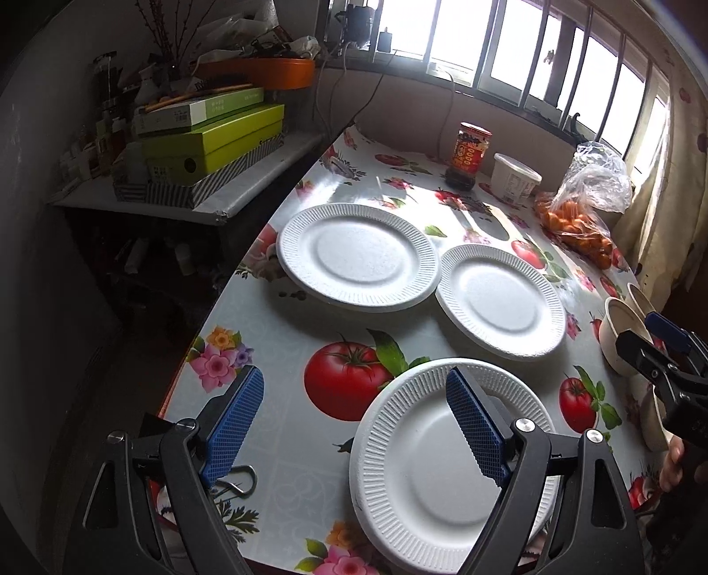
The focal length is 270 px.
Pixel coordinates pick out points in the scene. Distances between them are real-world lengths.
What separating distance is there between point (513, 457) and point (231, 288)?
0.242 m

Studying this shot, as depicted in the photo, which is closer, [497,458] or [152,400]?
[497,458]

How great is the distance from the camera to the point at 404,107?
57.1 cm

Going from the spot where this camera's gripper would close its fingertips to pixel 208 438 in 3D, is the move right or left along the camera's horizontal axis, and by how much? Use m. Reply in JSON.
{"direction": "left", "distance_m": 0.043}

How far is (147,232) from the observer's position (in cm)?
61.9

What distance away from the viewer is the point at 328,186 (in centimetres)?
39.8

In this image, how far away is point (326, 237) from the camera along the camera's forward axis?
0.300m

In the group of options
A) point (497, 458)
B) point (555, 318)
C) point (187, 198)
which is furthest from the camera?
point (187, 198)

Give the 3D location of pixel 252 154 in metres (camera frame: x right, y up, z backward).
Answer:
(-0.186, 0.265, -0.430)

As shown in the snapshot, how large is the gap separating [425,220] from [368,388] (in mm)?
271

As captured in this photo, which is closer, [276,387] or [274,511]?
[274,511]

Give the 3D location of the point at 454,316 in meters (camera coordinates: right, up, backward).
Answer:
(0.094, -0.018, -0.236)

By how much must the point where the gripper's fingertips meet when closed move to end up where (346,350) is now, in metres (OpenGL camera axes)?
(-0.005, -0.009, -0.088)

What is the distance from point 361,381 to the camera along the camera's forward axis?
0.660 ft

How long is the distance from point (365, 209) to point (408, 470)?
29.7cm

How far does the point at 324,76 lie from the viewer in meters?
0.536

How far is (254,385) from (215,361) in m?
0.113

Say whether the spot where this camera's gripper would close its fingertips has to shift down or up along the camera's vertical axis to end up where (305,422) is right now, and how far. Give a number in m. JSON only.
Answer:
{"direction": "down", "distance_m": 0.053}

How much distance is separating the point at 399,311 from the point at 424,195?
274 mm

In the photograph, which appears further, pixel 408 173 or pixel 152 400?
pixel 152 400

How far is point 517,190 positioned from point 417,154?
0.908 feet

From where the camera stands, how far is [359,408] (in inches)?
7.34

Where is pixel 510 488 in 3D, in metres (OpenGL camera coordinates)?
(0.039, -0.048, -0.046)

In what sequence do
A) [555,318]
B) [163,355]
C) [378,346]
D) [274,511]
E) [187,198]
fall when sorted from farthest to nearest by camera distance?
[163,355] > [187,198] > [555,318] > [378,346] > [274,511]

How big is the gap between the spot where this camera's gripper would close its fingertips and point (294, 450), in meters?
0.083

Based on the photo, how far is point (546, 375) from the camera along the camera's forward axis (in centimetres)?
21.9

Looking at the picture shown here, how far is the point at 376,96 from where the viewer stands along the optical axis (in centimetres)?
56.2
